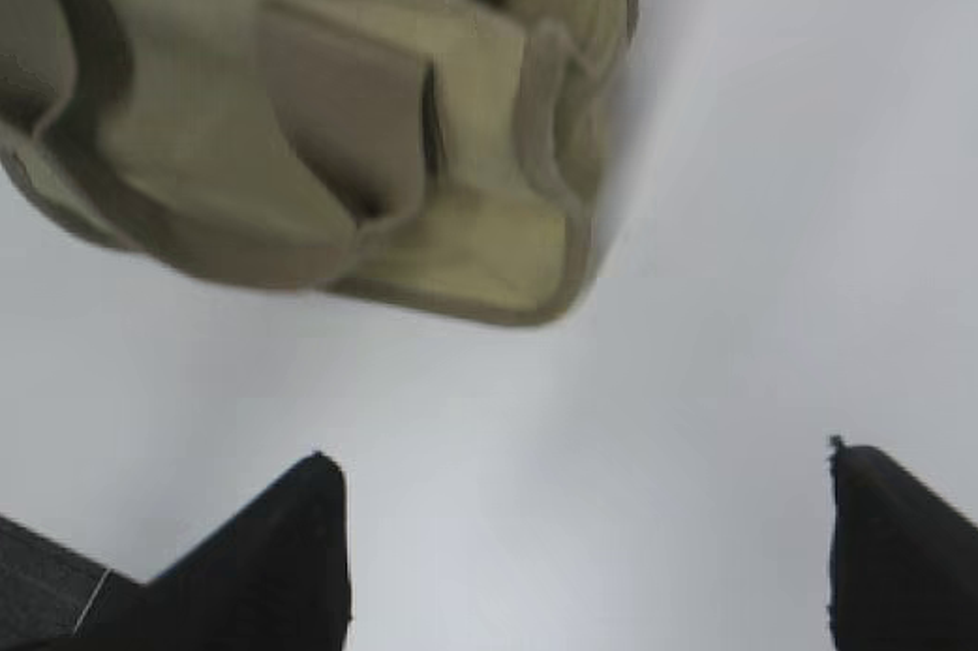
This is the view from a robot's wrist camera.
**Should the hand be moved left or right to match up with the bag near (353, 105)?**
left

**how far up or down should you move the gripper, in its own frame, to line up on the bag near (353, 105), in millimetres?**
24 mm up

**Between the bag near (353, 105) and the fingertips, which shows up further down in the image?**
the fingertips

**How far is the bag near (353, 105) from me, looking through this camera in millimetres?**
258 mm

